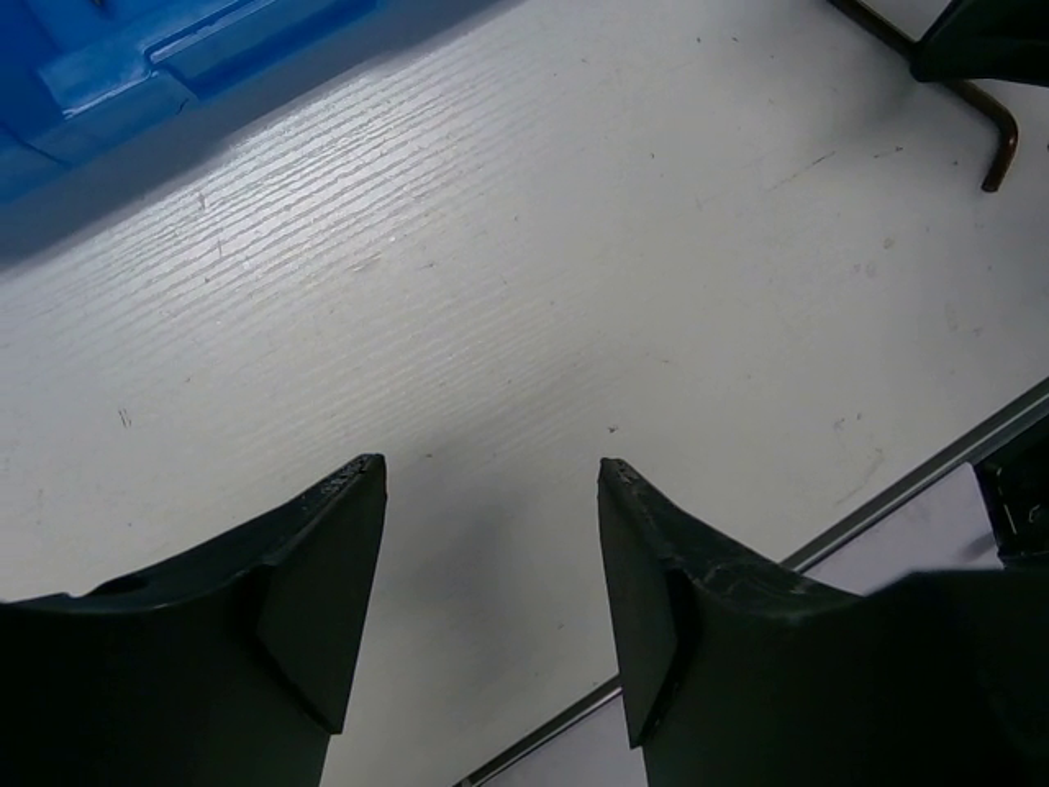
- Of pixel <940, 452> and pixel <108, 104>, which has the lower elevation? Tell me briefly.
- It's pixel <940, 452>.
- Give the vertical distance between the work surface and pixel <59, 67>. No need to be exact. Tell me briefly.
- It's 0.06 m up.
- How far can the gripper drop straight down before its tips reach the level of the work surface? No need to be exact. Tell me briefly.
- The tips are 0.11 m up.
